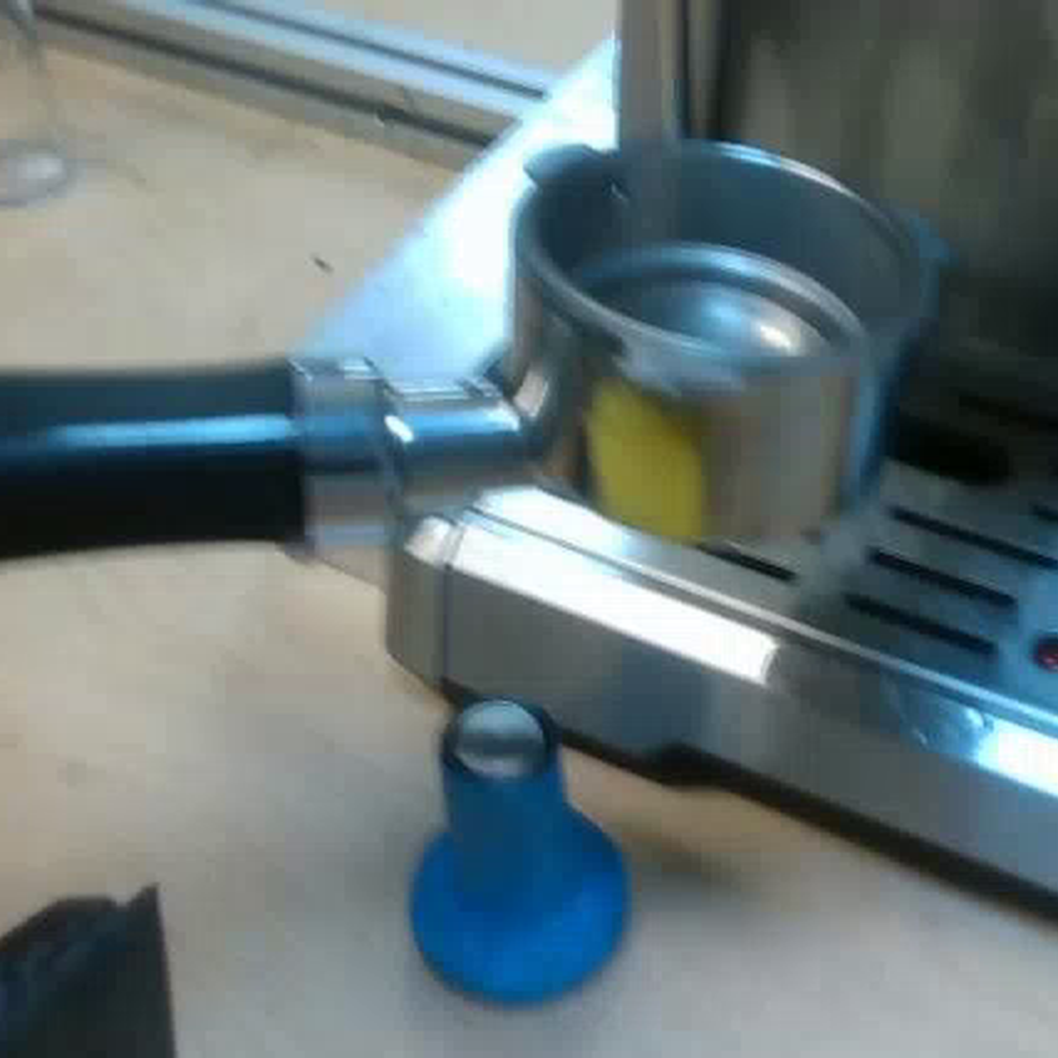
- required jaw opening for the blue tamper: 4.7 cm
